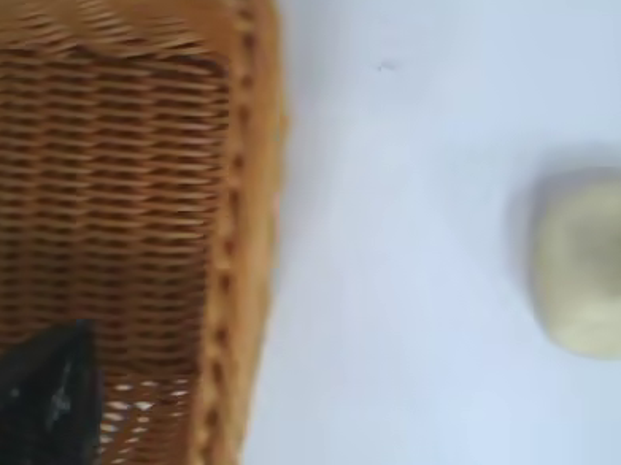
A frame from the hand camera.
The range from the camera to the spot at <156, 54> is 30.2cm.
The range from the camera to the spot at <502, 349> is 29.5cm.
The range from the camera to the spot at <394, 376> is 30.6cm.
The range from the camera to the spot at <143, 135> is 31.0cm.
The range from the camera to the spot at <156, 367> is 32.0cm.
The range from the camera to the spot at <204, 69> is 30.1cm.
